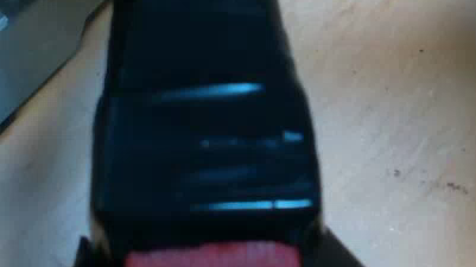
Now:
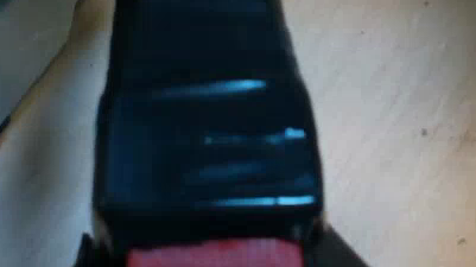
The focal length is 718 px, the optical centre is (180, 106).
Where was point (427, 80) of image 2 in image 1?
[410, 123]
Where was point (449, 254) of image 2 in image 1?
out of view
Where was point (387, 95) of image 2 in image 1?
[368, 133]
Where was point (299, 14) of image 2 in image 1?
[298, 47]
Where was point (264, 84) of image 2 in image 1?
moved
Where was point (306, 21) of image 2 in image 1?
[303, 55]
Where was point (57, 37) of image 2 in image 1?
[67, 46]
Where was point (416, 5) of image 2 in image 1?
[411, 50]
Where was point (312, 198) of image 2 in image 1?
on the gripper
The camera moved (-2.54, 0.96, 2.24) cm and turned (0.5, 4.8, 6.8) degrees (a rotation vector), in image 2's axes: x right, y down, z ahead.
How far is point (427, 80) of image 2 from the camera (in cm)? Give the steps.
Same point in image 1: (410, 123)
Lens distortion: small
Without the rotation = (410, 123) rotated by (-0.5, -4.8, -6.8) degrees = (346, 106)
Shift in x = 346 - 427 = -81 px
Pixels from centre = 346 - 180 = 166 px
Depth = (focal length · move right - pixels from centre · move ahead) / shift = (718 · (-2.54) - 166 · 2.24) / (-81) = (-1823.72 - 371.84) / (-81) = -2195.56 / (-81) = 27.1 cm
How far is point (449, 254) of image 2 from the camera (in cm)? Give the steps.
Same point in image 1: out of view, so can't triangulate
Depth ≈ 24.0 cm
